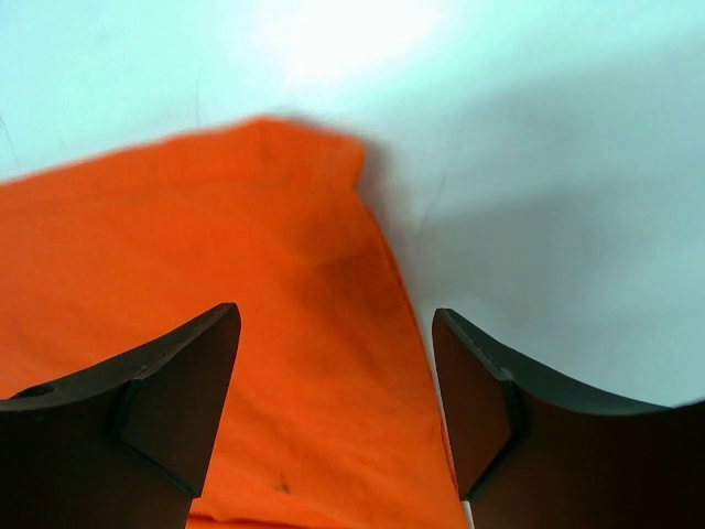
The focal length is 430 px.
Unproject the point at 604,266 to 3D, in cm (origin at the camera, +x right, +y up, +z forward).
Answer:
(9.6, 0.2, 16.4)

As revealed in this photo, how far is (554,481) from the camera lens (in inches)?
2.57

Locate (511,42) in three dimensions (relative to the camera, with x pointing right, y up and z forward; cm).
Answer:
(5.3, 7.6, 14.3)

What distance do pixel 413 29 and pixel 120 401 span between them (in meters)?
0.143

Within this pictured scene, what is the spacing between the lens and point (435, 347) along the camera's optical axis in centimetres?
15.0

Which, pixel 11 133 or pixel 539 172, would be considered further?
pixel 11 133

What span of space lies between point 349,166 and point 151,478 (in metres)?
0.124

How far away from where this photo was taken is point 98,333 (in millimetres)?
244

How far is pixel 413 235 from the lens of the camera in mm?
177

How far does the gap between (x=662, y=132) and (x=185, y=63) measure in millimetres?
177

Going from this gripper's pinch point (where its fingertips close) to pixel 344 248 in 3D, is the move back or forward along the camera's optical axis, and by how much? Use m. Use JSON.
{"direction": "forward", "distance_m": 0.036}

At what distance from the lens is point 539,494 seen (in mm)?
71

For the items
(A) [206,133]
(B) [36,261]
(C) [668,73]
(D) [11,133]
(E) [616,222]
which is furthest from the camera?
(B) [36,261]

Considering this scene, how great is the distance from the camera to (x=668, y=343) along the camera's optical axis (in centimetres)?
17.0

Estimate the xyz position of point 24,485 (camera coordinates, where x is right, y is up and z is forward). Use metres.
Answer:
(-0.044, -0.029, 0.058)

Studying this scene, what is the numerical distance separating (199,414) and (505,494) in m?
0.078

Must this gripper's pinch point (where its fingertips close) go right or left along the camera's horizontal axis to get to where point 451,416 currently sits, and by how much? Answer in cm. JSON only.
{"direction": "right", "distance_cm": 3.5}

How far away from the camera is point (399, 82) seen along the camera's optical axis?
15.6 centimetres

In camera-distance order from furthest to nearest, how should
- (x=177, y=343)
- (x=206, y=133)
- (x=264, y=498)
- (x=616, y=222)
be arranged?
(x=264, y=498)
(x=206, y=133)
(x=616, y=222)
(x=177, y=343)

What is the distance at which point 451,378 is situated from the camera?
0.126 meters

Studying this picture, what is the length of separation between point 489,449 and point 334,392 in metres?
0.136

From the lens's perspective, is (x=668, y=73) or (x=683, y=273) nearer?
(x=668, y=73)

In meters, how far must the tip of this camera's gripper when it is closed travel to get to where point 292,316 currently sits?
0.062

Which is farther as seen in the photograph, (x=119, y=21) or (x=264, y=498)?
(x=264, y=498)

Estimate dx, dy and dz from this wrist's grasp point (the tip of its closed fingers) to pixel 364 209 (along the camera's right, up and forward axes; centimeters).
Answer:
(1.1, 4.2, 2.7)

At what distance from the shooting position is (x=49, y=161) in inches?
8.10
